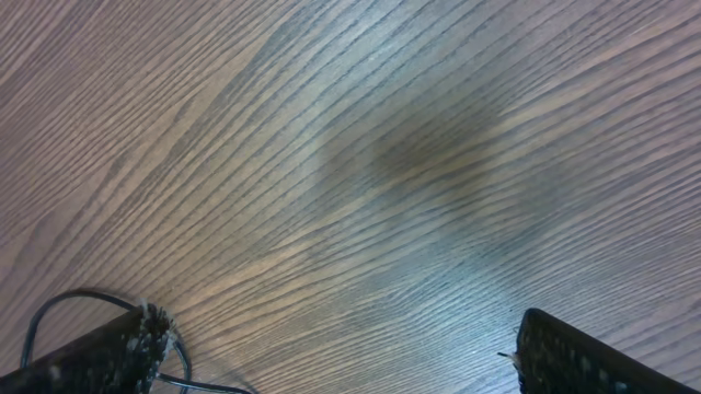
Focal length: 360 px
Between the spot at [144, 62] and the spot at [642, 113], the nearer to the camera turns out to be the spot at [642, 113].
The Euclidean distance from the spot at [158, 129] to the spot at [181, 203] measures 6 cm.
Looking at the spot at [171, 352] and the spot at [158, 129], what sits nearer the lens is the spot at [158, 129].
